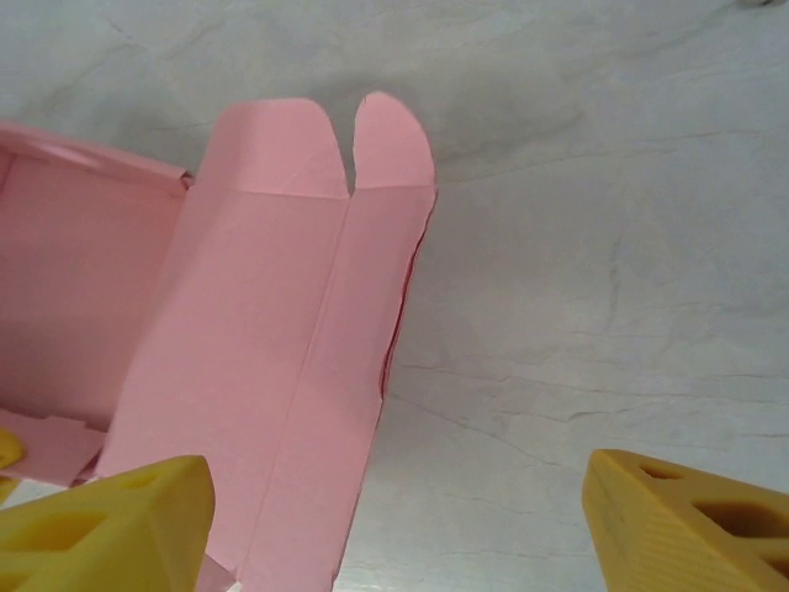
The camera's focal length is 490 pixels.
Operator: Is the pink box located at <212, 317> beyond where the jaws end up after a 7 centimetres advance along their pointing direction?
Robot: Yes
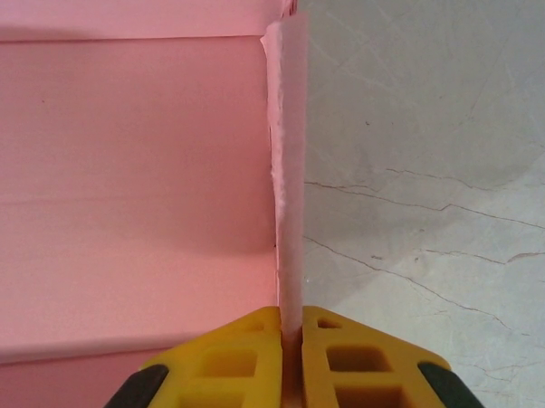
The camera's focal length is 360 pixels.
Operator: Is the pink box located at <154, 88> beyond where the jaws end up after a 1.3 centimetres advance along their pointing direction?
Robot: Yes
